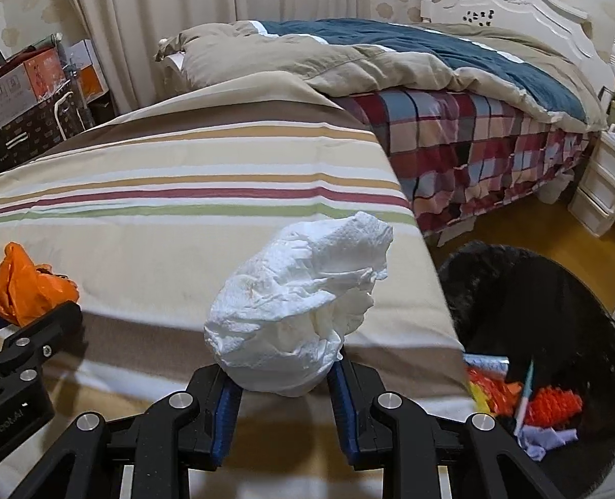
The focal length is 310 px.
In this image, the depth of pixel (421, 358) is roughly 13.5 cm.
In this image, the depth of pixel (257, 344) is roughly 7.2 cm.
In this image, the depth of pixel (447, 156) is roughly 60.9 cm.
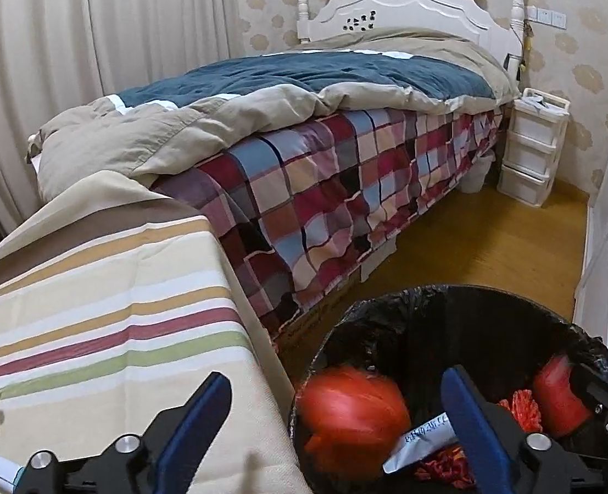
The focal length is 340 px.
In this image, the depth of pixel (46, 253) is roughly 26.7 cm.
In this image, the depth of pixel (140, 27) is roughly 156.2 cm.
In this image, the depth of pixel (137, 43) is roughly 159.7 cm.
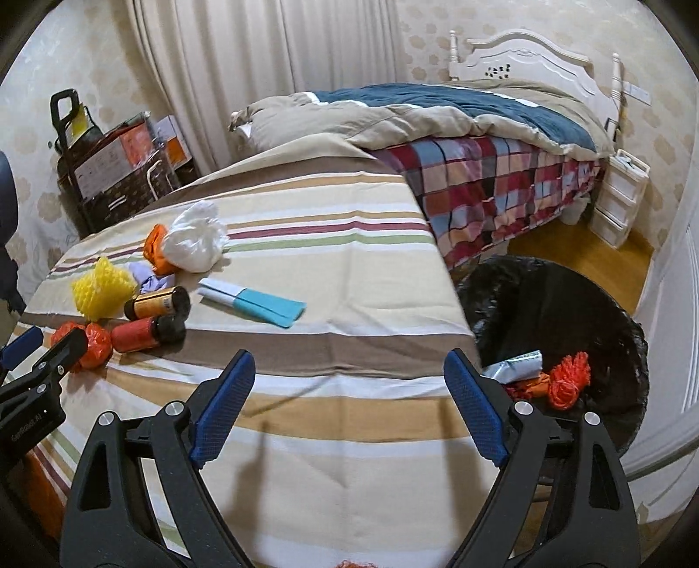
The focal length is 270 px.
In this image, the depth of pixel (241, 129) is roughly 88.2 cm.
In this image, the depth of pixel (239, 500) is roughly 9.3 cm.
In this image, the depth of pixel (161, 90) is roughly 115.0 cm.
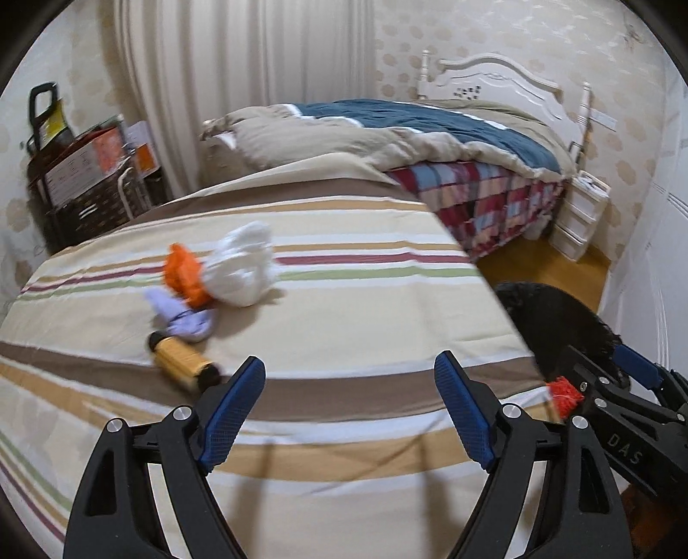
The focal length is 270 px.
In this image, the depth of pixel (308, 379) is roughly 15.8 cm.
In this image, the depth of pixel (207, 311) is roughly 18.7 cm.
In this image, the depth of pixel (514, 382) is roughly 14.5 cm.
